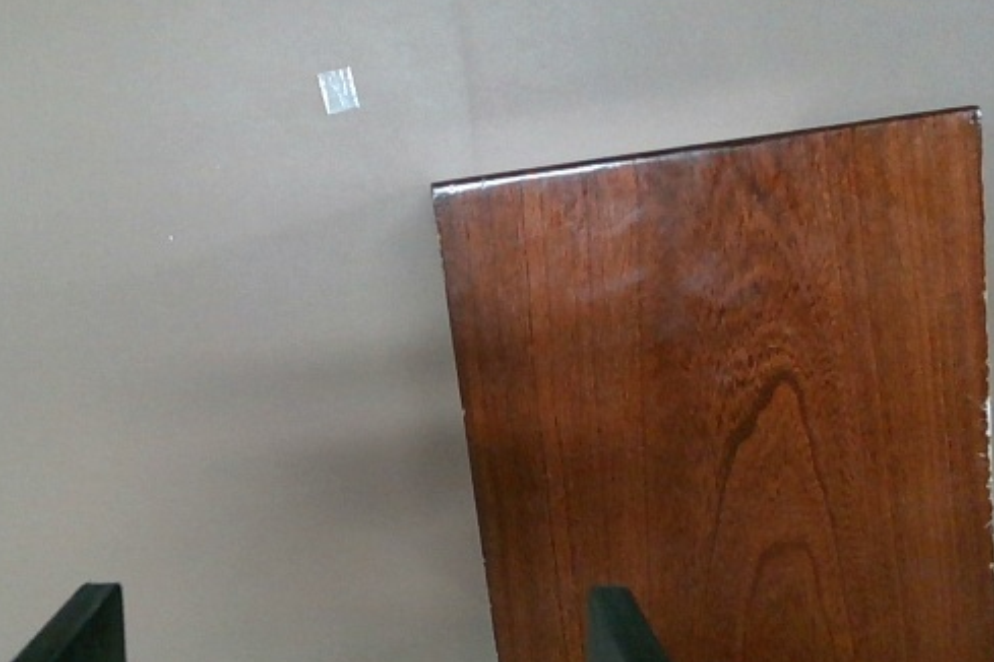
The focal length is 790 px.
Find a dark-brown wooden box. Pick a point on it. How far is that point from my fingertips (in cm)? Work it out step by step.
Where the fingertips would meet: pixel (357, 604), depth ≈ 16.4 cm
Dark-brown wooden box: pixel (724, 423), depth ≈ 38.5 cm
Forward = object depth − fingertip depth = 38.5 − 16.4 = 22.1 cm
Right of the fingertips ≈ 16.6 cm
Down from the fingertips ≈ -0.5 cm
Total distance = √(forward² + right² + down²) = √(22.1² + 16.6² + (-0.5)²) = 27.6 cm
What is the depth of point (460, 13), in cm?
55.9
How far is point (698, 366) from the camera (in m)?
0.381
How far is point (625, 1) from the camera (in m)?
0.554
